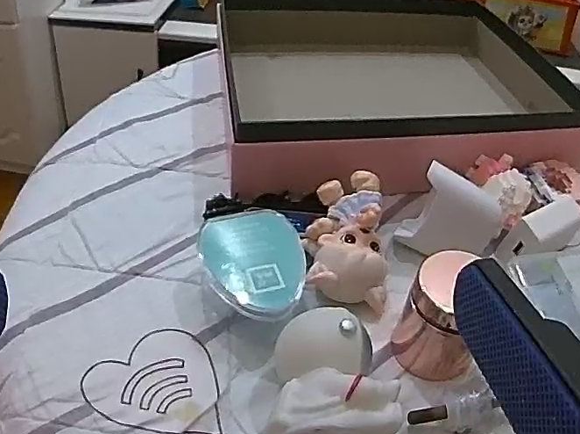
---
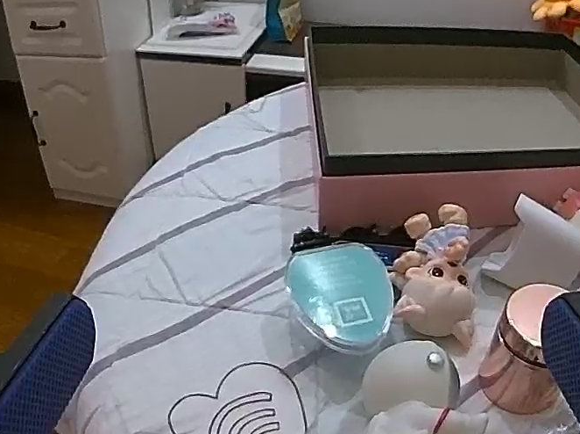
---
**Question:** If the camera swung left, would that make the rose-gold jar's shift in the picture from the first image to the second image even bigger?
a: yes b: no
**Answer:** a

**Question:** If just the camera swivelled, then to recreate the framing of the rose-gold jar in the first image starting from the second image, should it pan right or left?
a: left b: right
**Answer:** b

